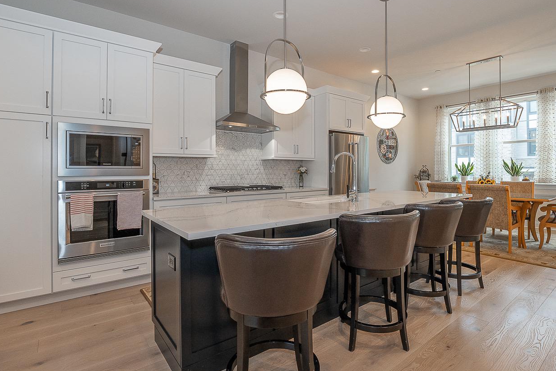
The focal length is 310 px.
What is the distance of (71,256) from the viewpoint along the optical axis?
2718 mm

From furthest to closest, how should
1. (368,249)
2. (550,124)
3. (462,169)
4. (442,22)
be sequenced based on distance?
1. (462,169)
2. (550,124)
3. (442,22)
4. (368,249)

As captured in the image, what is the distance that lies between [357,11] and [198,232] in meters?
3.30

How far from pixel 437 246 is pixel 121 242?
2799mm

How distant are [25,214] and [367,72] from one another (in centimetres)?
544

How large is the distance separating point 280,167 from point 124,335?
3.44 m

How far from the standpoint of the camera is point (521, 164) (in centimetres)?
623

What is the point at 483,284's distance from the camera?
118 inches

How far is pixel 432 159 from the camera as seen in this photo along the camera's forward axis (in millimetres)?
7609

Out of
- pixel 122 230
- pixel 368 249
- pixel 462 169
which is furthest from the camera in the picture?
pixel 462 169

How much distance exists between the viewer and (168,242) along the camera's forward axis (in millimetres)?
1738

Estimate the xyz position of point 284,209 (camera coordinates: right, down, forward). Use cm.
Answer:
(4, 17, 215)

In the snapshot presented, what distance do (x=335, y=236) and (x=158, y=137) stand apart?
9.03 ft

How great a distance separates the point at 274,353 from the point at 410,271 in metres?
1.67

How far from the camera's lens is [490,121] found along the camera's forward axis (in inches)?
204

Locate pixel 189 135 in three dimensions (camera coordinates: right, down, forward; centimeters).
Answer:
(-106, -59, 369)

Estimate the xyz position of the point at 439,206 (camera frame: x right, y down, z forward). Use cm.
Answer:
(119, 16, 223)

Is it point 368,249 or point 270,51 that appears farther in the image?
point 270,51

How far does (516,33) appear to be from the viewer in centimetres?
408

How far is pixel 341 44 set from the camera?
4.43 metres

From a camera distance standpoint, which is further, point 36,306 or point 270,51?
point 270,51

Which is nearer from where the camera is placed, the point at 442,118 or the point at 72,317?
the point at 72,317

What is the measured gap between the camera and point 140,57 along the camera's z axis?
123 inches
